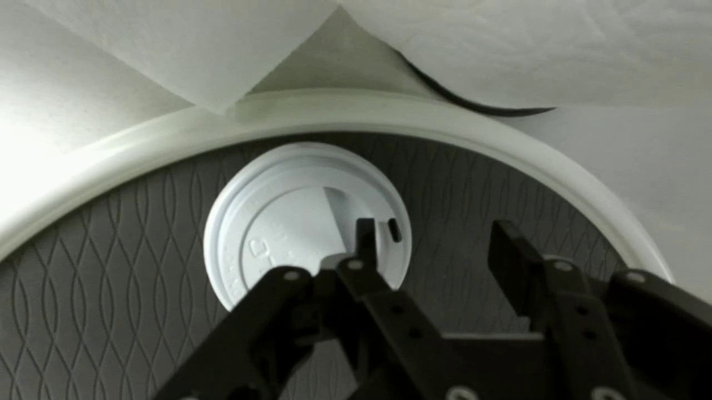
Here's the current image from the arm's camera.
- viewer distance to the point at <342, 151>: 17.1 cm.
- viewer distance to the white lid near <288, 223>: 16.2 cm.
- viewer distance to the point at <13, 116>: 16.4 cm.
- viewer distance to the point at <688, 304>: 10.5 cm.
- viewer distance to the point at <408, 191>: 19.0 cm.
